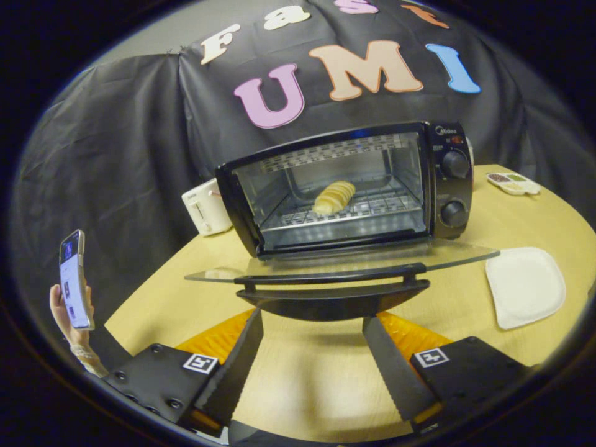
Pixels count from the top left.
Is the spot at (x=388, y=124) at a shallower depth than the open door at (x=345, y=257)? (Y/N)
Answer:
Y.
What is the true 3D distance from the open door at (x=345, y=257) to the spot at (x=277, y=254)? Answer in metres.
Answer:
0.115 metres.
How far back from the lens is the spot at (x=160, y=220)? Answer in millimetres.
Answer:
767 millimetres.
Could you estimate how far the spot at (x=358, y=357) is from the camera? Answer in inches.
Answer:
6.0 inches.
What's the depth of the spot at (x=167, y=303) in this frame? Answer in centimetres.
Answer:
35.4 centimetres.
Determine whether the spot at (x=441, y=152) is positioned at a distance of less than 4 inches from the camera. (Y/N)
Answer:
N.
